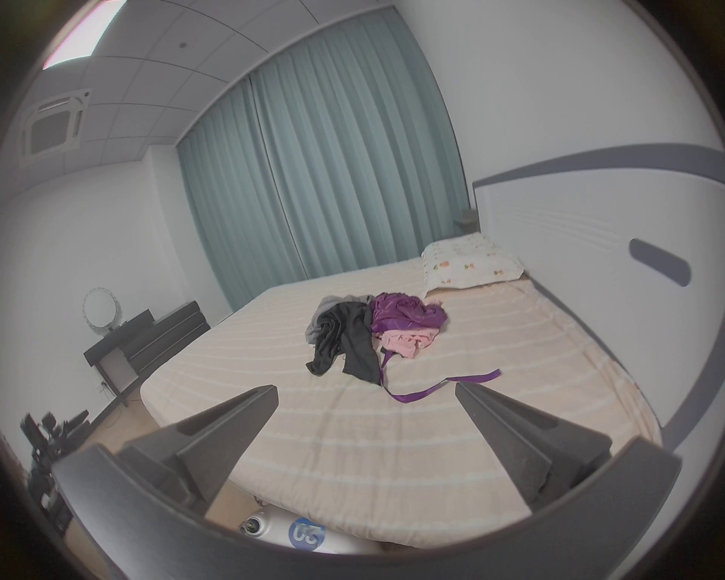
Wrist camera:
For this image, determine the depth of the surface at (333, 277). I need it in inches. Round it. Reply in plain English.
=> Measured from the camera, the surface at (333, 277) is 63 inches away.
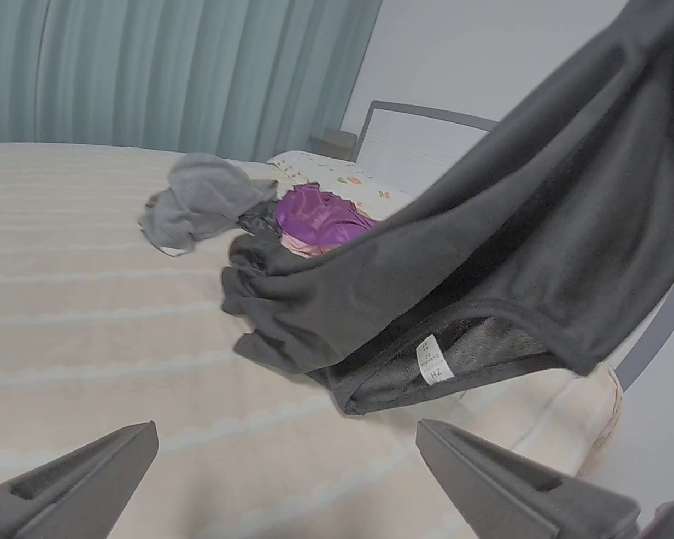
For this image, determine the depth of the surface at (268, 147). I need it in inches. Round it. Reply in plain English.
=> Measured from the camera, the surface at (268, 147) is 63 inches away.
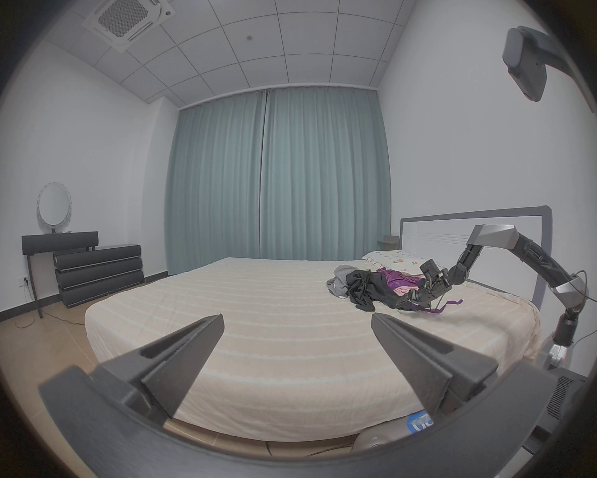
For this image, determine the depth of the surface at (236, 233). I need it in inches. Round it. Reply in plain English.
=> Measured from the camera, the surface at (236, 233) is 80 inches away.
